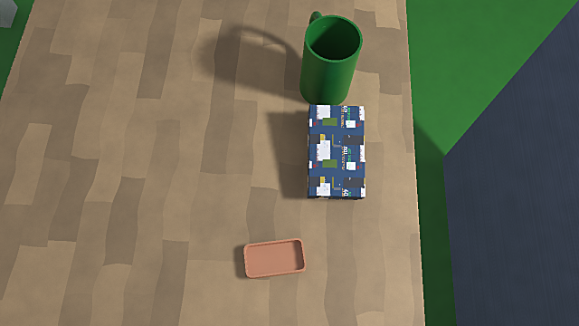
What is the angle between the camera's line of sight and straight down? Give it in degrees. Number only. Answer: 23
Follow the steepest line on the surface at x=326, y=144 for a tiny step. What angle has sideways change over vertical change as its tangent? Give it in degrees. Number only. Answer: 80
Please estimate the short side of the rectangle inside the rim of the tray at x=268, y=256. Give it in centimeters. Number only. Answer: 4
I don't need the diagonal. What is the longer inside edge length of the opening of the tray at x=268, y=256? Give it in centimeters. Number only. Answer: 7
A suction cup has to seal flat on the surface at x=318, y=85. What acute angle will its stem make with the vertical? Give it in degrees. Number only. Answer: 90
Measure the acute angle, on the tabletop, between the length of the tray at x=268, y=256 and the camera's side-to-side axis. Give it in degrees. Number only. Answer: 8
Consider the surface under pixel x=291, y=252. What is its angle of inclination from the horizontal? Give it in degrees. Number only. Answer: 0
